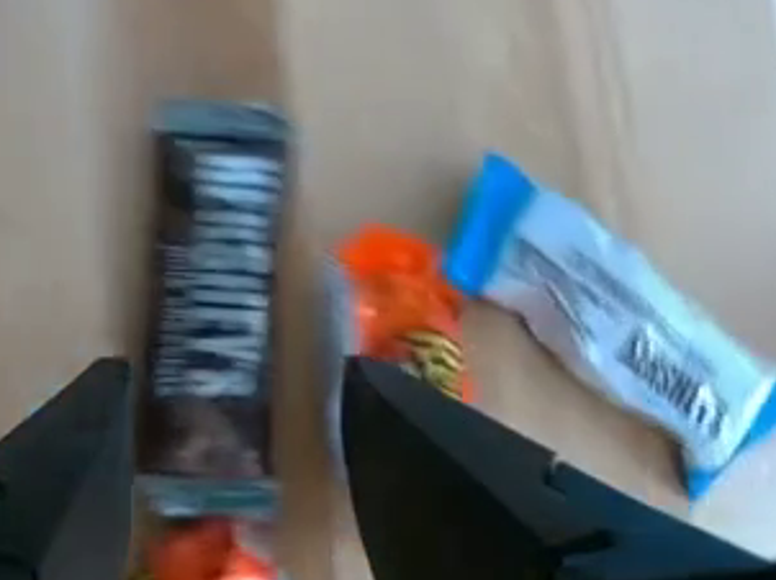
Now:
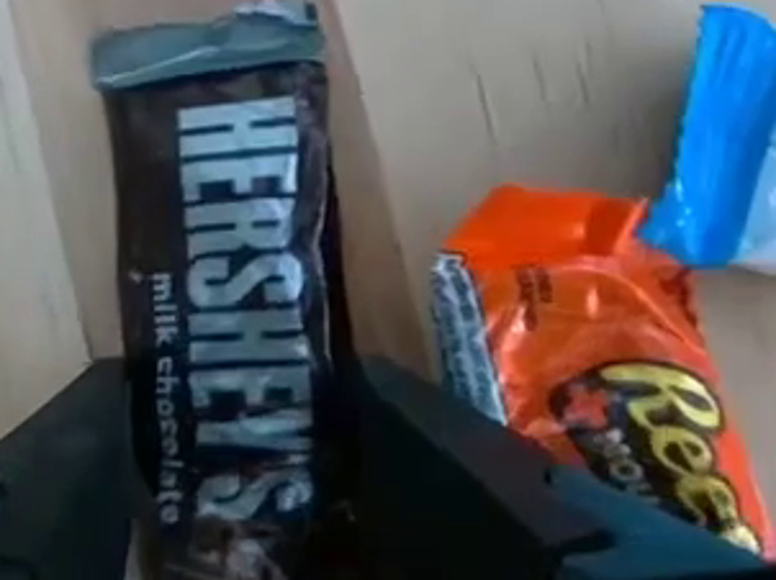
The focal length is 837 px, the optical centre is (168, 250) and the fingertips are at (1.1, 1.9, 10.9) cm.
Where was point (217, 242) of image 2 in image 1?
[217, 233]
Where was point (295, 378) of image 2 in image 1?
[254, 318]
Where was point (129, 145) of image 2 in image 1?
[167, 167]
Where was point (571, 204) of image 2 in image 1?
[405, 244]
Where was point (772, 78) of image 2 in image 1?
[514, 197]
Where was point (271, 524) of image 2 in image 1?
[228, 402]
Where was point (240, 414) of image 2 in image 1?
[217, 334]
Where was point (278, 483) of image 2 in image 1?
[236, 378]
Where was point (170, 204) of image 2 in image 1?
[187, 205]
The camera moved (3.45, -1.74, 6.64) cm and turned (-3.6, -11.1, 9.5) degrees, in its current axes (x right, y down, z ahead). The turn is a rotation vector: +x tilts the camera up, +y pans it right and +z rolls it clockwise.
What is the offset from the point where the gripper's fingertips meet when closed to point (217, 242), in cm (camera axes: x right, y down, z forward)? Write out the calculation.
In image 1: (217, 233)
Lens distortion: small
With the camera's turn undone = (217, 233) rotated by (3.6, 11.1, -9.5) degrees = (375, 157)
Disparity in x = 375 - 217 = 158 px
Pixels from centre = 375 - 168 = 207 px
Depth = (focal length * move right - pixels from centre * move ahead) / disparity = (837 * 3.45 - 207 * 6.64) / 158 = (2887.65 - 1374.48) / 158 = 1513.17 / 158 = 9.6 cm
Right of the camera = (x - centre x) * depth / focal length = (217 - 168) * 9.6 / 837 = 0.6 cm
Down from the camera = (y - centre y) * depth / focal length = (242 - 250) * 9.6 / 837 = -0.1 cm
From the fingertips = (right, down, depth) - fingertips = (0.6, -0.1, 9.6) - (1.1, 1.9, 10.9) = (-0.5, -2.0, -1.3) cm
Between the fingers? no
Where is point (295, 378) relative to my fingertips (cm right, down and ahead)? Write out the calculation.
In image 1: (254, 318)
Lens distortion: small
With the camera's turn undone = (254, 318) rotated by (3.6, 11.1, -9.5) degrees = (428, 238)
Disparity in y = 238 - 378 = -140 px
Pixels from centre = 238 - 250 = -12 px
Depth = (focal length * move down - pixels from centre * move ahead) / disparity = (837 * (-1.74) - (-12) * 6.64) / (-140) = (-1456.38 - (-79.68)) / (-140) = -1376.7 / (-140) = 9.8 cm
Right of the camera = (x - centre x) * depth / focal length = (295 - 168) * 9.8 / 837 = 1.5 cm
Down from the camera = (y - centre y) * depth / focal length = (378 - 250) * 9.8 / 837 = 1.5 cm
From the fingertips = (right, down, depth) - fingertips = (1.5, 1.5, 9.8) - (1.1, 1.9, 10.9) = (0.4, -0.4, -1.1) cm
Between the fingers? yes
